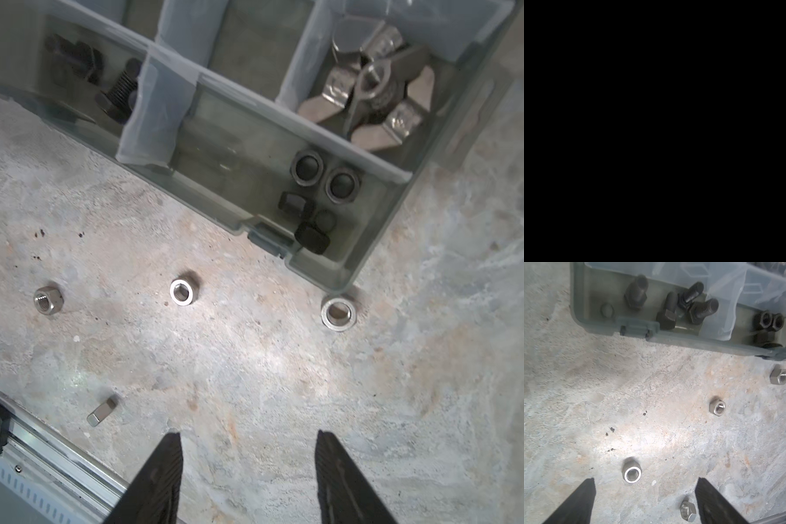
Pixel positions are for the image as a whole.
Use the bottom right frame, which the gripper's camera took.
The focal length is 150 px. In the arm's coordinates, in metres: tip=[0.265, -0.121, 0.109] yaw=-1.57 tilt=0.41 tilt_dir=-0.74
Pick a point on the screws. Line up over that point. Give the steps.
Screws: pixel (703, 310)
Where the gripper would land: (621, 429)
Error right in the image ≈ 0.092 m
Error up in the image ≈ 0.133 m
Image right, in the arm's axes = (cos(yaw), sin(yaw)) = (cos(-1.57), sin(-1.57)) = (0.001, -1.000)
Image up, in the arm's axes = (-sin(yaw), cos(yaw)) = (1.000, 0.001)
Move = error right * image right + error up * image up = 0.092 * (0.001, -1.000) + 0.133 * (1.000, 0.001) = (0.133, -0.092) m
New position = tip + move = (0.265, -0.121) + (0.133, -0.092) = (0.398, -0.213) m
Length of the move = sqrt(0.133^2 + (-0.092)^2) = 0.162 m
Lined up before the move (within 0.02 m)? 0.162 >= 0.02, so no
